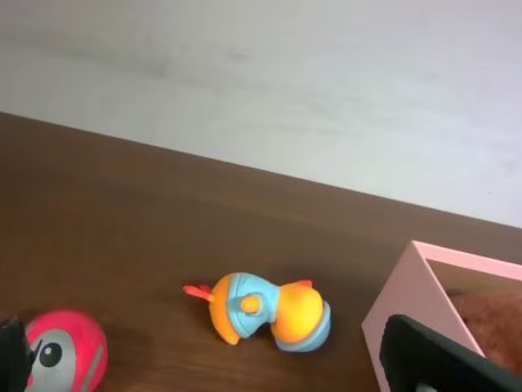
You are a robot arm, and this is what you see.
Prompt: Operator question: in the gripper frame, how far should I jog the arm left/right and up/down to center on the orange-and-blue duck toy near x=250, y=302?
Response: In gripper coordinates, pointing the fingers straight at the orange-and-blue duck toy near x=250, y=302 calls for a shift of 3.1 centimeters right and 11.8 centimeters down.

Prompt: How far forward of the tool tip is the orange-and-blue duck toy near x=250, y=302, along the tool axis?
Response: Moving straight along its axis, the tool tip reaches the level of the orange-and-blue duck toy near x=250, y=302 after 15.0 centimeters.

